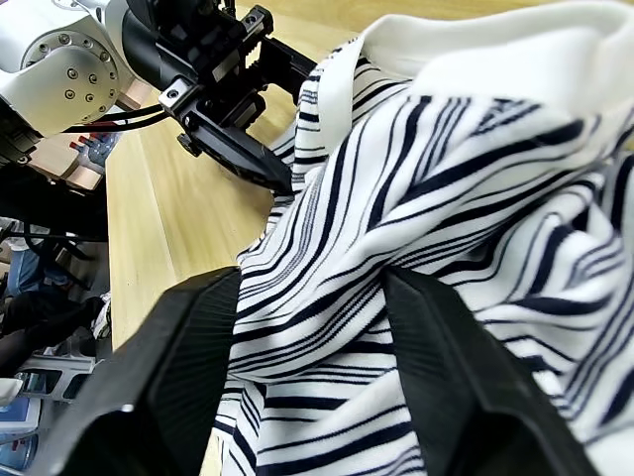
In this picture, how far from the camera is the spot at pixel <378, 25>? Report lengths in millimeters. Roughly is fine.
Around 137 mm.
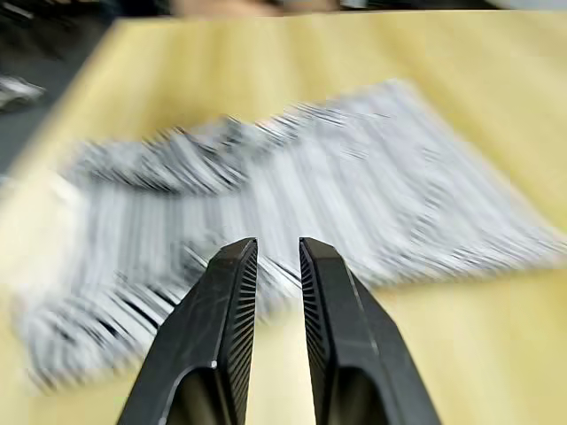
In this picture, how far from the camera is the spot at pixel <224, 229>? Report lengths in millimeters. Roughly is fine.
Around 241 mm.
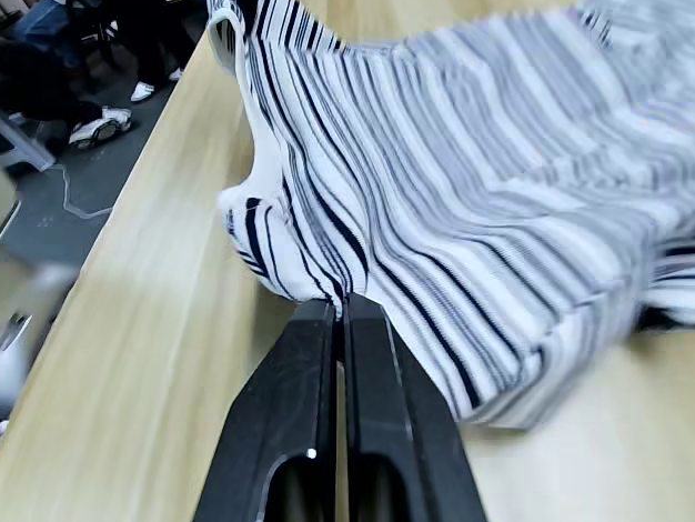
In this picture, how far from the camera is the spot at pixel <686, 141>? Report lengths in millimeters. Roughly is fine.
Around 176 mm.
